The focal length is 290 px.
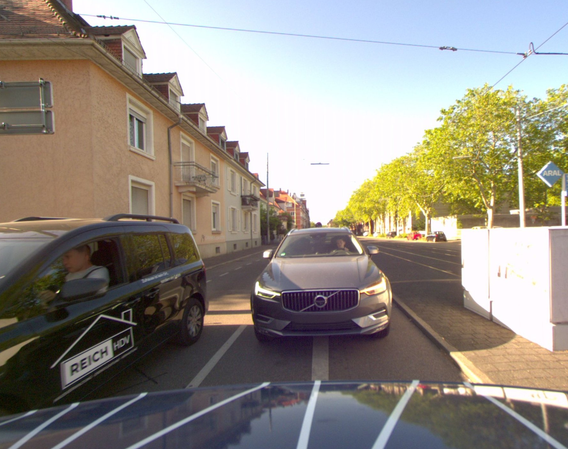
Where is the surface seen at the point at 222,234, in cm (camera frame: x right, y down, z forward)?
(-433, 77, 2214)

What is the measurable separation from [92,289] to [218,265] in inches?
509

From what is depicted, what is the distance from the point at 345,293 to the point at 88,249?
2665 millimetres

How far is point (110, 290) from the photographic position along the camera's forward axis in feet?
10.3

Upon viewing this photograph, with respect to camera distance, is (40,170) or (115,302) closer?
(115,302)

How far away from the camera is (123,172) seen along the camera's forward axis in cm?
1167

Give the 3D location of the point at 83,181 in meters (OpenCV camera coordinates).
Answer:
(-6.22, -1.33, 10.11)

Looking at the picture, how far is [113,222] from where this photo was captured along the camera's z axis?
1102cm

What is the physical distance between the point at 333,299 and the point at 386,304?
2.48 feet

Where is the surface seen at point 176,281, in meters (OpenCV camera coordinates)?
(-1.42, 0.78, 4.10)

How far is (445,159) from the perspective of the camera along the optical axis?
1093 inches

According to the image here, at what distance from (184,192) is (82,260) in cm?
1331

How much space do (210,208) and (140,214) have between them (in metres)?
7.14

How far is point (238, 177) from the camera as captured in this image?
2643 cm

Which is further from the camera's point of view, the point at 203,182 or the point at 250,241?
the point at 250,241

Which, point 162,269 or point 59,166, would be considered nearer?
point 162,269

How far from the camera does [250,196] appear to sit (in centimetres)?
2736

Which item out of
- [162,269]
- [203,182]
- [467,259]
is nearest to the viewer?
[162,269]

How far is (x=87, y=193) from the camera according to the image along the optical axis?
10.1 meters

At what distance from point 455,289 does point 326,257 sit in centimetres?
349

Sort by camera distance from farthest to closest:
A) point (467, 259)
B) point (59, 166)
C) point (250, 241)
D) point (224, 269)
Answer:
point (250, 241) > point (224, 269) > point (59, 166) > point (467, 259)

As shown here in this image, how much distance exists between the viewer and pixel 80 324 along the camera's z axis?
2.37 meters

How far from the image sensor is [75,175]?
1015 cm
